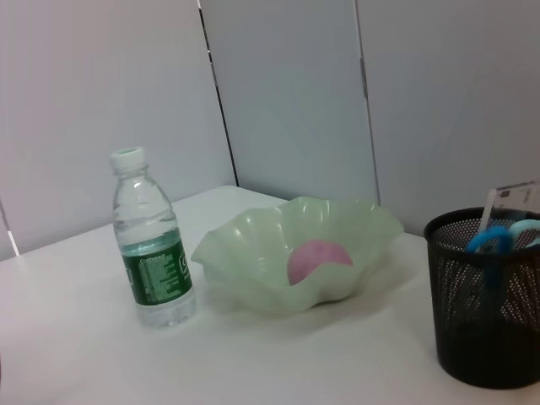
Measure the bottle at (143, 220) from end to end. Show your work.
Actual span ≈ 17.8 cm
Endpoints: (126, 149), (170, 325)
Span in the image = √((170 − 126)² + (325 − 149)²) = 181 px
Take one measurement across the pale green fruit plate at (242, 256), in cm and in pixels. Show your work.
Actual span ≈ 19.7 cm
Endpoints: (206, 276), (402, 230)
Span in the image = √((402 − 206)² + (276 − 230)²) = 201 px
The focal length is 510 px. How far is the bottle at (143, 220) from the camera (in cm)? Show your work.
Depth = focal length × actual span ÷ span in the image = 510 × 17.8 ÷ 181 = 50.2 cm
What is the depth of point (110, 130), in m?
0.860
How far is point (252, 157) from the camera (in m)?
0.911
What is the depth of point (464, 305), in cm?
34.2
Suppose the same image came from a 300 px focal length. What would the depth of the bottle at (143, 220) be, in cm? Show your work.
Depth = focal length × actual span ÷ span in the image = 300 × 17.8 ÷ 181 = 29.5 cm
